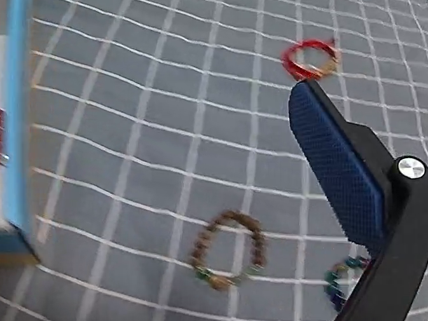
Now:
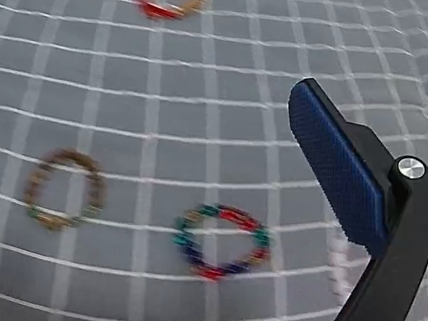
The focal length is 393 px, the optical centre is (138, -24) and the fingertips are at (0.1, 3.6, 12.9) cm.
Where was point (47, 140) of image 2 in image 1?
[211, 201]
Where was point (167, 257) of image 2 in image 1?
[320, 307]
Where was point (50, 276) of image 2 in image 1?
out of view
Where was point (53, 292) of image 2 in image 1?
out of view
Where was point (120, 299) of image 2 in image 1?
out of view
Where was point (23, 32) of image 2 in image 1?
[174, 86]
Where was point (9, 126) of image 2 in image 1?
[173, 187]
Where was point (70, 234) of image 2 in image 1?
[235, 291]
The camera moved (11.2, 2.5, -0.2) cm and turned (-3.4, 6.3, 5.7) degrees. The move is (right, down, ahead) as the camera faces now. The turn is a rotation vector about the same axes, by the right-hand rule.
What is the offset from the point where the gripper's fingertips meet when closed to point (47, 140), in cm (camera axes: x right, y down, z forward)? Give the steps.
Same point in image 1: (211, 201)
Lens distortion: too large to triangulate
Estimated depth ≈ 27.7 cm
Right of the camera ≈ -7.0 cm
Down from the camera ≈ 12.6 cm
Offset = (right, down, depth) − fingertips = (-7.0, 12.6, 27.7) − (0.1, 3.6, 12.9) = (-7.1, 9.0, 14.8) cm
Is that point where the fingertips would close? no
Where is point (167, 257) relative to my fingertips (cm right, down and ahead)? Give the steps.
Same point in image 1: (320, 307)
Lens distortion: too large to triangulate
Estimated depth ≈ 21.5 cm
Right of the camera ≈ 2.0 cm
Down from the camera ≈ 19.0 cm
Offset = (right, down, depth) − fingertips = (2.0, 19.0, 21.5) − (0.1, 3.6, 12.9) = (1.9, 15.4, 8.6) cm
Is that point where the fingertips would close? no
